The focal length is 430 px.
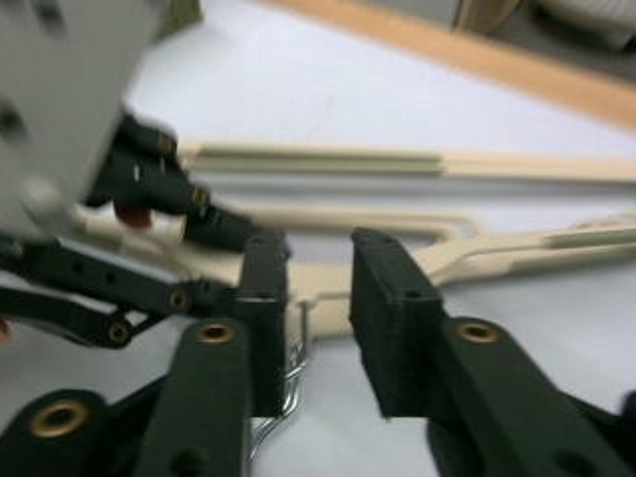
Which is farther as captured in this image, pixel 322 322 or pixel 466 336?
pixel 322 322

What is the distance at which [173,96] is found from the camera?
12.71 inches

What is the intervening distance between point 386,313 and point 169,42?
1.237 feet

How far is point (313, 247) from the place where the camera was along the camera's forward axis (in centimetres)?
23.7

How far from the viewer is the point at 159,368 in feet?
0.629

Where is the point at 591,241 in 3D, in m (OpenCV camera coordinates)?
(0.132, 0.001, 0.221)

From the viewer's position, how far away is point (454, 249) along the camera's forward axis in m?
0.214

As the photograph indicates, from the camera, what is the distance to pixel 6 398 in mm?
179

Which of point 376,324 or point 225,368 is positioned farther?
point 376,324

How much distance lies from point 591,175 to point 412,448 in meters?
0.195

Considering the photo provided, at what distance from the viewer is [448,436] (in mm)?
72

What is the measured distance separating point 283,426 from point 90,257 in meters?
0.105

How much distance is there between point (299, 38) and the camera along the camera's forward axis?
38.1 cm

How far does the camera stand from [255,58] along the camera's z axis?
0.358 metres

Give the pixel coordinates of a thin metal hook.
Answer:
[295,370]

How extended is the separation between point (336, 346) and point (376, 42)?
0.322 metres

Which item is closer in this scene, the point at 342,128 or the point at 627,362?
the point at 627,362

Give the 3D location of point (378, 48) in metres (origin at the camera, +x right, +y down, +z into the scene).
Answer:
(0.051, -0.161, 0.370)
